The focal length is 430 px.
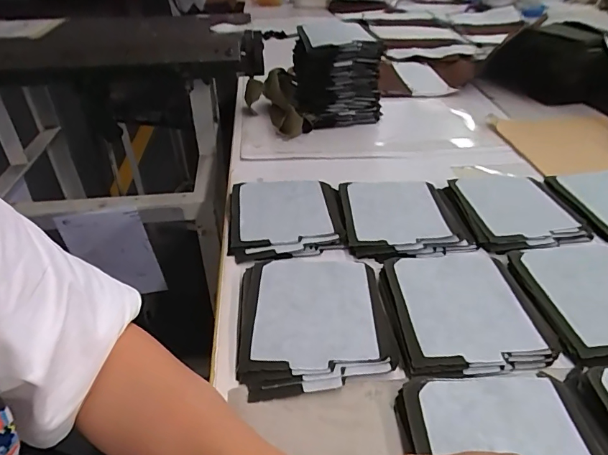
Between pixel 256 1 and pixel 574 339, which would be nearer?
pixel 574 339

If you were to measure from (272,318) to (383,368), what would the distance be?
0.107m

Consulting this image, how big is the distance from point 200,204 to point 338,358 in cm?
48.3

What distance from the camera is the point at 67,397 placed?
29.4 centimetres

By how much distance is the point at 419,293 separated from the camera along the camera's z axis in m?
0.413

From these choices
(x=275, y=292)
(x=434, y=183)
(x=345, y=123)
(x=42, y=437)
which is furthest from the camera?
(x=345, y=123)

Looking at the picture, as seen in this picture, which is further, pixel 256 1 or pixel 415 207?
pixel 256 1

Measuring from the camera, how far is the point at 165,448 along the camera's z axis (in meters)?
0.269

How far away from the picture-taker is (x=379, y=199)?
550 mm

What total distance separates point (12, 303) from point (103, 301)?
88mm

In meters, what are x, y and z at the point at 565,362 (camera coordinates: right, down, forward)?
(0.222, 0.115, 0.365)

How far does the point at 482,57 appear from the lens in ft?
3.537

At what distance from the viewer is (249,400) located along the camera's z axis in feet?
1.102

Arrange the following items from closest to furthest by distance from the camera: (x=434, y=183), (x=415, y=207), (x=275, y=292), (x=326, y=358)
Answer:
(x=326, y=358) < (x=275, y=292) < (x=415, y=207) < (x=434, y=183)

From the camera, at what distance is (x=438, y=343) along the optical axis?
0.367 m

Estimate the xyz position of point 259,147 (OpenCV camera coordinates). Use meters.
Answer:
(-0.072, -0.128, 0.685)

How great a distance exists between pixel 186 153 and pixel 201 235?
78.8 centimetres

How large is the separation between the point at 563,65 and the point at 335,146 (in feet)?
1.779

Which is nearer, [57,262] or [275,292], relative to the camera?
[57,262]

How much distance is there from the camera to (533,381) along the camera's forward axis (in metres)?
0.341

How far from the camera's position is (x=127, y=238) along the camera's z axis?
78.7 centimetres

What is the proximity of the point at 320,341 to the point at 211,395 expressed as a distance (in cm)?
10.4

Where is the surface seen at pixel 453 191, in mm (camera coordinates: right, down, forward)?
(198, -47, 569)
